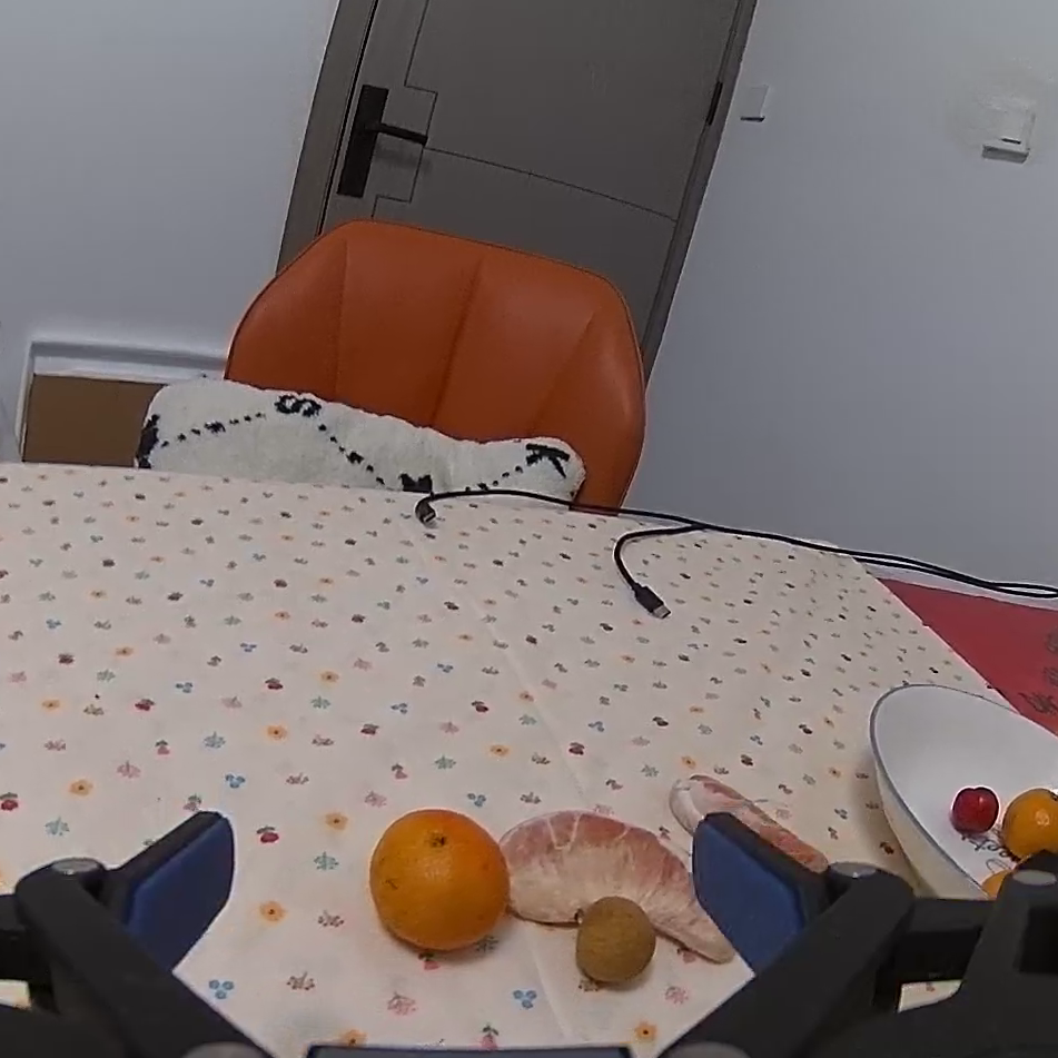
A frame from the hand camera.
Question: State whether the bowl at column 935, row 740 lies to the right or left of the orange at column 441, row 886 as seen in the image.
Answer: right

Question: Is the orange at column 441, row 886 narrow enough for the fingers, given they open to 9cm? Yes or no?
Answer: Yes.

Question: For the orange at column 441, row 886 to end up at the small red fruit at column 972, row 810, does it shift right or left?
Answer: right

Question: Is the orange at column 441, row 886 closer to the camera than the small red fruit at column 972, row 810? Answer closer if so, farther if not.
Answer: closer

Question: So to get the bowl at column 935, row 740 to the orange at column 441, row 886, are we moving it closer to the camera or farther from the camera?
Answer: closer

